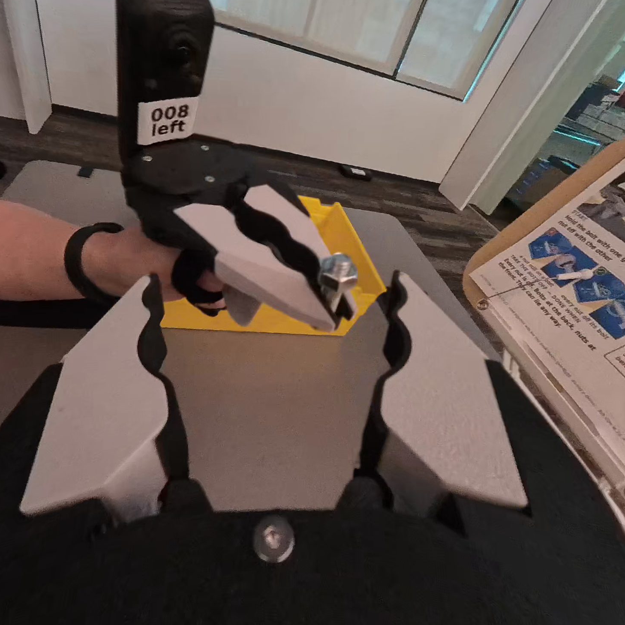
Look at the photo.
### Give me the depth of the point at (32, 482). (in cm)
5.8

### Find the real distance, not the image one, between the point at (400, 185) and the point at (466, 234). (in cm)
79.7

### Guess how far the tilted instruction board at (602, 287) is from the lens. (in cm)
34.2

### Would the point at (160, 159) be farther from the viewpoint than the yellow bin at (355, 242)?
no

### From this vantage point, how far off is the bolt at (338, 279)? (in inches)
5.8

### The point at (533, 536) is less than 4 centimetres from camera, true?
no

